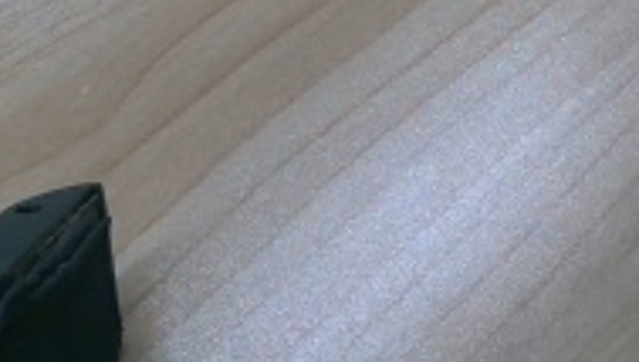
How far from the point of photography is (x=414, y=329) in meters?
0.104

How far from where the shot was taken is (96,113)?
0.404ft

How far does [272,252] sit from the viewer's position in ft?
0.362

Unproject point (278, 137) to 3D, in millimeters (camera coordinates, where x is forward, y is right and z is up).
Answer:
(120, -6, 7)

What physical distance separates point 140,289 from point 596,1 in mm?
93

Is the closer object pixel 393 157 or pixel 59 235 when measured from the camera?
pixel 59 235

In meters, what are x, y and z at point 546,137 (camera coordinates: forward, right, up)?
(0.119, 0.037, 0.007)

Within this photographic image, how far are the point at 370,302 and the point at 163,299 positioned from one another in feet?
0.099

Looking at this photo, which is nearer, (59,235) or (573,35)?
(59,235)

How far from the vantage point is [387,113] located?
0.122 metres

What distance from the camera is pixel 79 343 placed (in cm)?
7.4

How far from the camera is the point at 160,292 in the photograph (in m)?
0.108

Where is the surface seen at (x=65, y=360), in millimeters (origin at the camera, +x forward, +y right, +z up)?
(71, -24, -17)

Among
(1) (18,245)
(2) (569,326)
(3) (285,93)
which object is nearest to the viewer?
(1) (18,245)

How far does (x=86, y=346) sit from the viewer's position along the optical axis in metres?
0.075

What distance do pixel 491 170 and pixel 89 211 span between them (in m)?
0.065

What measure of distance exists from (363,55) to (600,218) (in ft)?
0.156

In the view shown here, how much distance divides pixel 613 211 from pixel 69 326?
0.267 ft

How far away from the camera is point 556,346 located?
0.102 m

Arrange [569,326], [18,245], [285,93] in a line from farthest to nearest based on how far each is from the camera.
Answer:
[285,93], [569,326], [18,245]

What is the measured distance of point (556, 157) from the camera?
0.117 m

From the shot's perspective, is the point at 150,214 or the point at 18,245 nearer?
the point at 18,245

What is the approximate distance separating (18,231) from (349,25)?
0.250 ft
